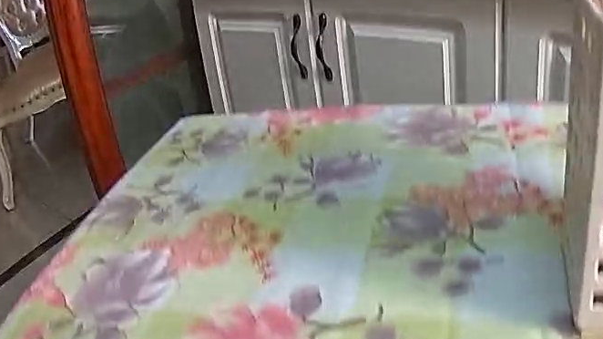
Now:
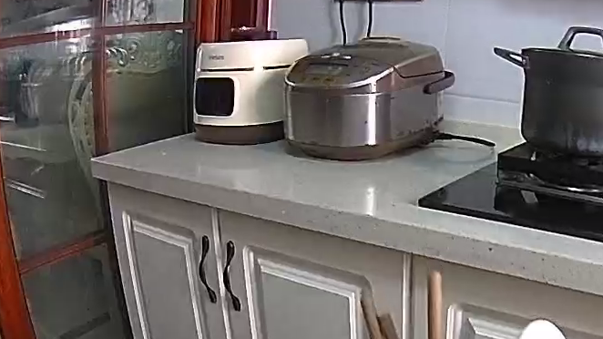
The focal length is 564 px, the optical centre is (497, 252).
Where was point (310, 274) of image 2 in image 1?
[403, 29]
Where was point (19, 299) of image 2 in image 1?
[104, 116]
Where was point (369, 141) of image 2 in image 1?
out of view
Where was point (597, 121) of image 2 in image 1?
out of view
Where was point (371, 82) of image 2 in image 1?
out of view
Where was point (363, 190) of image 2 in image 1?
out of view
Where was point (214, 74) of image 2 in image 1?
out of view
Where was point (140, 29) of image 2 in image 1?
out of view
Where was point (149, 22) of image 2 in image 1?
out of view
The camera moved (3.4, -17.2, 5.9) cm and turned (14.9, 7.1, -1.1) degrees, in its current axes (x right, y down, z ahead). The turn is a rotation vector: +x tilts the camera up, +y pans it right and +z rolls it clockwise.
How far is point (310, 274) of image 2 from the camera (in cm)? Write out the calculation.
In image 1: (403, 29)
Lens distortion: too large to triangulate
Depth ≈ 84.3 cm
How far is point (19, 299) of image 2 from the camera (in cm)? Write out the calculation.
In image 1: (104, 116)
Lens distortion: too large to triangulate
Depth ≈ 90.5 cm
